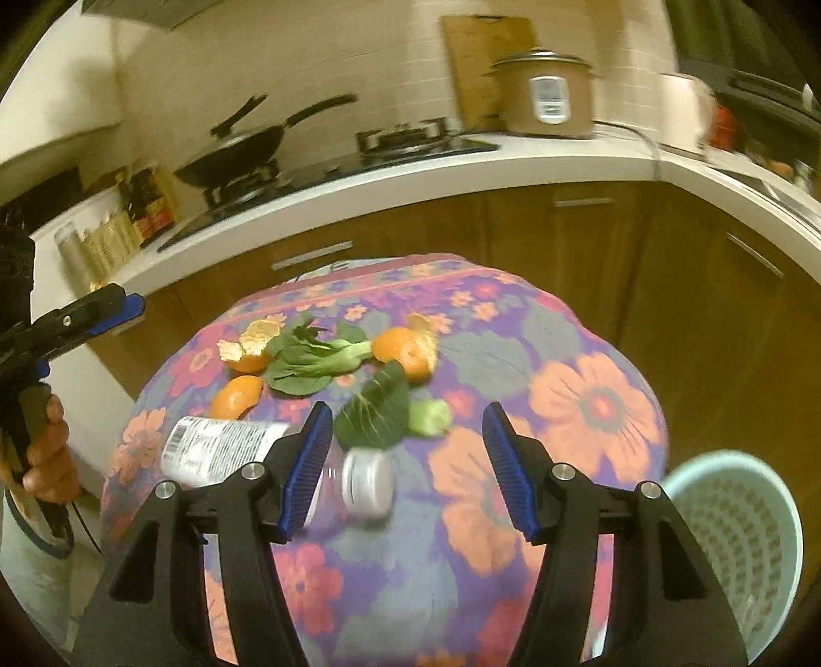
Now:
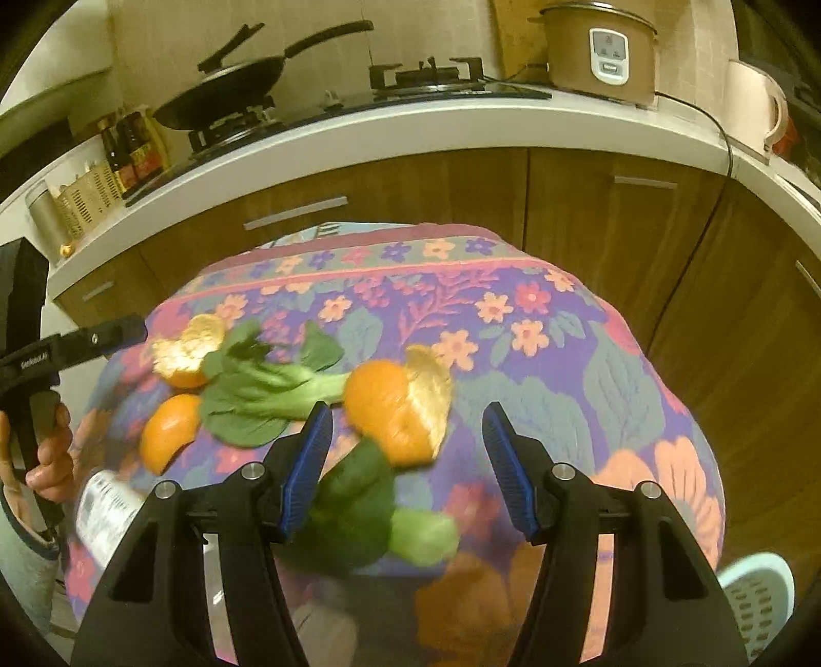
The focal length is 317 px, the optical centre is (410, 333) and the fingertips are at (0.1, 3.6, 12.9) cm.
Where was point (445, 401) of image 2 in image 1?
[434, 344]
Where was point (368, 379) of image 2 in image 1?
[385, 339]
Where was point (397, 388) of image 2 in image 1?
[405, 337]
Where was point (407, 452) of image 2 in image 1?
[415, 370]
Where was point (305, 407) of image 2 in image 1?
[346, 363]
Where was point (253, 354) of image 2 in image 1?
[308, 334]
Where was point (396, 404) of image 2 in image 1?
[405, 344]
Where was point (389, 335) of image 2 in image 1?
[395, 322]
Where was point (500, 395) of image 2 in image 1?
[469, 343]
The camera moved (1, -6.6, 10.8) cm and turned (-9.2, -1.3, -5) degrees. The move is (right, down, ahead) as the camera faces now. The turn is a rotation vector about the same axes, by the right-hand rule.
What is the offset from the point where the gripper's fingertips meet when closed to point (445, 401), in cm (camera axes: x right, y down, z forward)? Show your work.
Match in image 1: (434, 344)
Lens distortion: small
Corrected for the turn = (434, 344) rotated by (9.2, 1.3, 5) degrees = (443, 295)
Shift in y = 295 - 401 = -106 px
Pixels from centre = 295 - 333 = -38 px
Depth = (focal length * move down - pixels from centre * move ahead) / shift = (317 * (-6.6) - (-38) * 10.8) / (-106) = (-2092.2 - (-410.4)) / (-106) = -1681.8 / (-106) = 15.9 cm
Right of the camera = (x - centre x) * depth / focal length = (445 - 410) * 15.9 / 317 = 1.8 cm
Down from the camera = (y - centre y) * depth / focal length = (401 - 333) * 15.9 / 317 = 3.4 cm
Offset = (right, down, depth) - fingertips = (1.8, 3.4, 15.9) - (0.1, 3.6, 12.9) = (1.7, -0.2, 3.0) cm
Is that point where the fingertips would close? no
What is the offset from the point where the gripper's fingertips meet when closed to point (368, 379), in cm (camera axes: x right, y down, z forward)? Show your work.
Match in image 1: (385, 339)
Lens distortion: small
Corrected for the turn = (385, 339) rotated by (9.2, 1.3, 5) degrees = (394, 286)
Shift in y = 286 - 379 = -93 px
Pixels from centre = 286 - 333 = -47 px
Depth = (focal length * move down - pixels from centre * move ahead) / shift = (317 * (-6.6) - (-47) * 10.8) / (-93) = (-2092.2 - (-507.6)) / (-93) = -1584.6 / (-93) = 17.0 cm
Right of the camera = (x - centre x) * depth / focal length = (368 - 410) * 17.0 / 317 = -2.3 cm
Down from the camera = (y - centre y) * depth / focal length = (379 - 333) * 17.0 / 317 = 2.5 cm
Offset = (right, down, depth) - fingertips = (-2.3, 2.5, 17.0) - (0.1, 3.6, 12.9) = (-2.4, -1.1, 4.1) cm
Is that point where the fingertips would close? no
